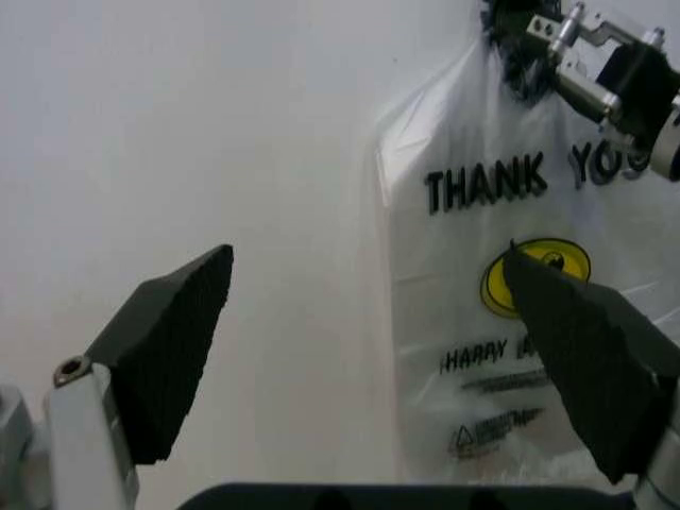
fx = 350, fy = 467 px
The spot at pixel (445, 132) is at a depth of 340 mm.
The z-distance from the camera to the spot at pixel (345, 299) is 379 mm.
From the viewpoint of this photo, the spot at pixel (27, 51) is 312 mm away.
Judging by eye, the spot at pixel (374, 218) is 372 mm from the camera.
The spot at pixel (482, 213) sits 361 mm from the camera.
